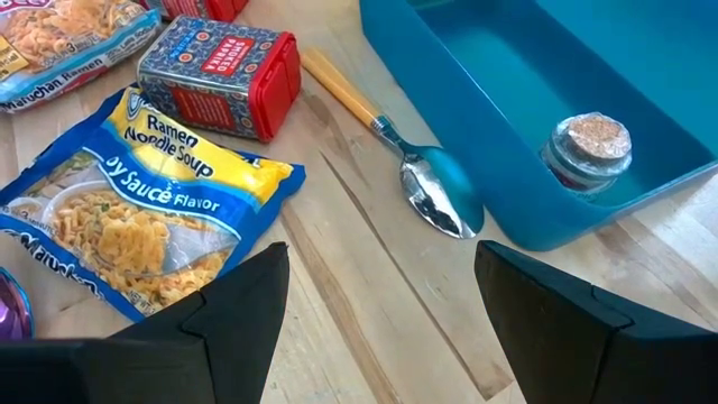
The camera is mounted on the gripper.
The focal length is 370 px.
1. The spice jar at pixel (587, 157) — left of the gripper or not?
No
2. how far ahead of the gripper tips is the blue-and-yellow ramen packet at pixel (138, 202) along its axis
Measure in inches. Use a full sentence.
Along the gripper's pointing direction, the blue-and-yellow ramen packet at pixel (138, 202) lies ahead of the fingertips by 3.0 inches.
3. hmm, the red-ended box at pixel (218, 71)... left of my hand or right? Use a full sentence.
Measured against the claw, the red-ended box at pixel (218, 71) lies left.
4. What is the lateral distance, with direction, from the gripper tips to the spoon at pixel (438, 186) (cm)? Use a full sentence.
Relative to the jaws, the side-to-side position of the spoon at pixel (438, 186) is 3.8 centimeters right.
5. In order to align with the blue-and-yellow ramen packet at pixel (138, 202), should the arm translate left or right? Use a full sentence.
Compared with the jaws, the blue-and-yellow ramen packet at pixel (138, 202) is off to the left.
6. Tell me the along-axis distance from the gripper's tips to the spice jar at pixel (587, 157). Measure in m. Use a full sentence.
Only counting the approach direction, the spice jar at pixel (587, 157) is forward of the fingertip plane by 0.073 meters.
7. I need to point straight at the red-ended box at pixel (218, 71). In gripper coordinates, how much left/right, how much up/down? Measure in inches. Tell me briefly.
Move 3.7 inches left and 2.0 inches up.
